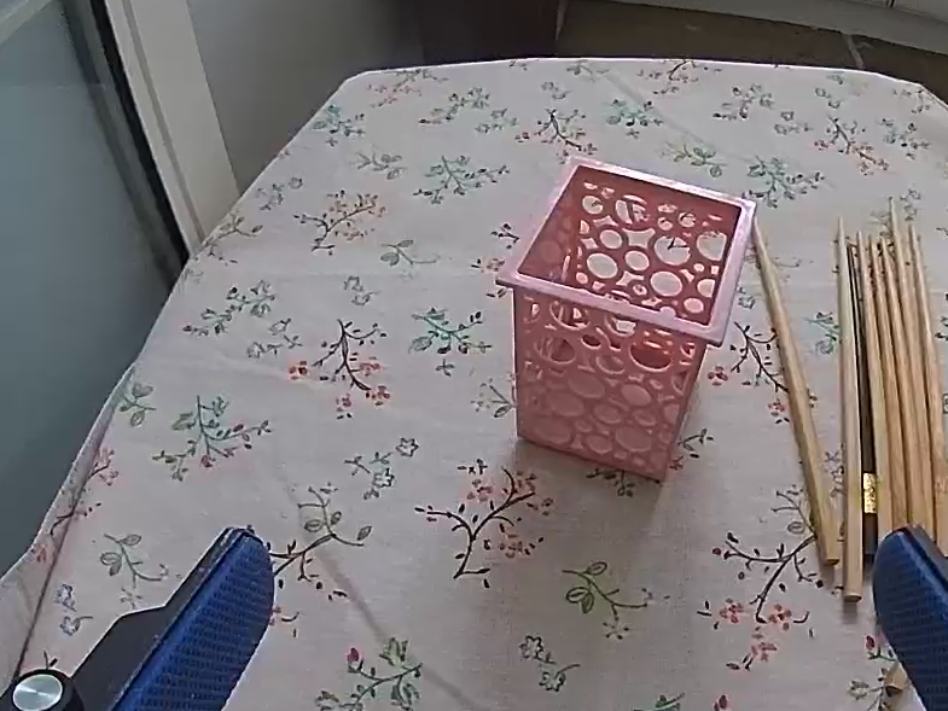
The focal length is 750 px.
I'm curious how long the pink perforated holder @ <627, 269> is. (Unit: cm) Around 11.8 centimetres.
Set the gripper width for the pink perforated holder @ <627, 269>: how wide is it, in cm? Around 7.0 centimetres.
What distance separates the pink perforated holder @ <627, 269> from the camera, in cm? Around 32.2 centimetres.
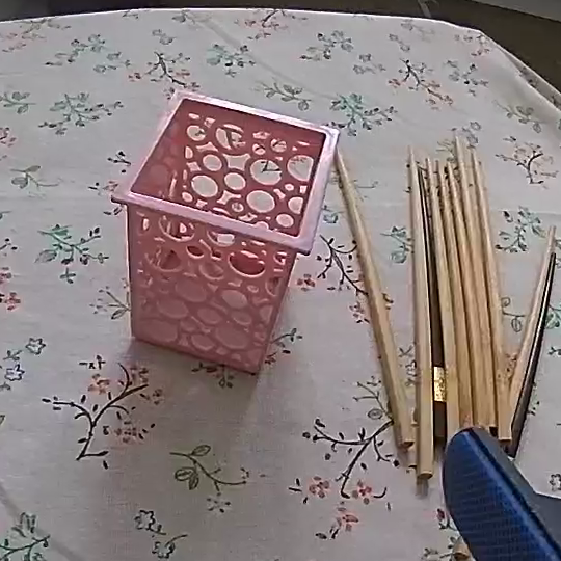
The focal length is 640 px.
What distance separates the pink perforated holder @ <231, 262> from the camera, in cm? Around 25.1 centimetres.
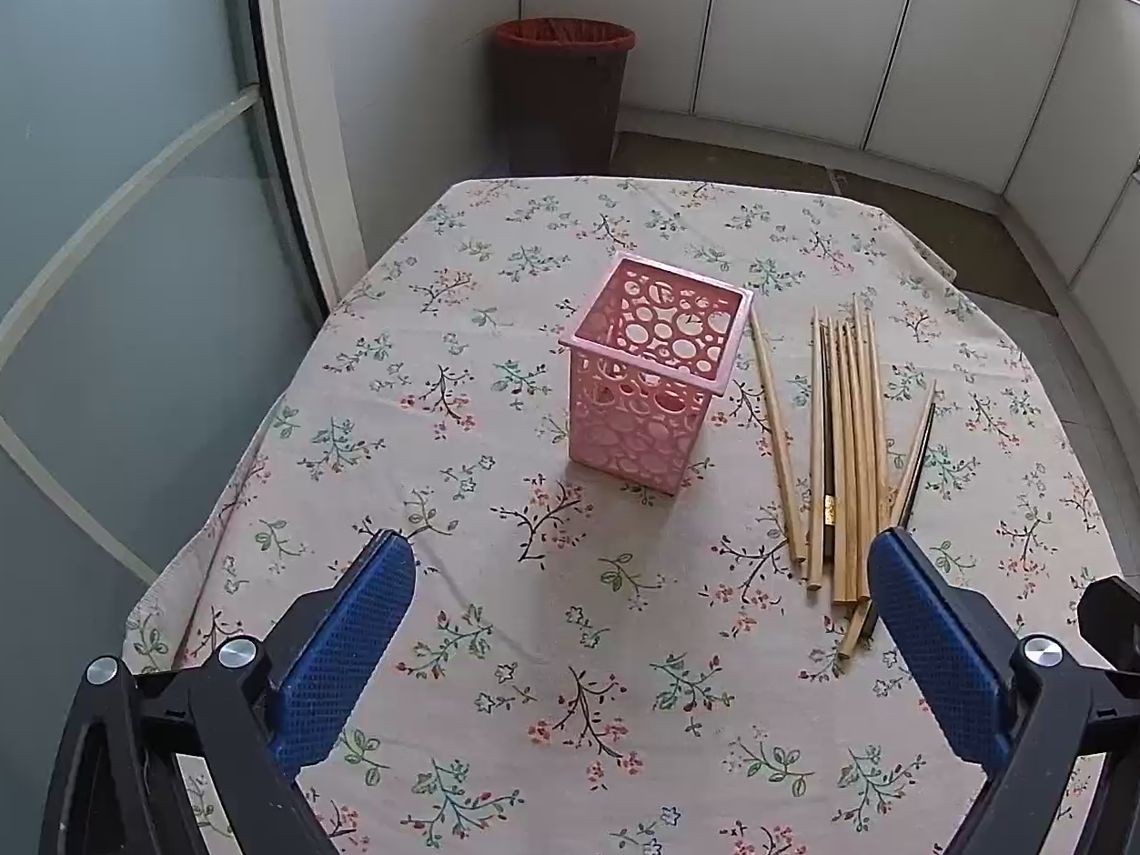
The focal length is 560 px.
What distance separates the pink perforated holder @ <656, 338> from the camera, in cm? Around 32.7 centimetres.
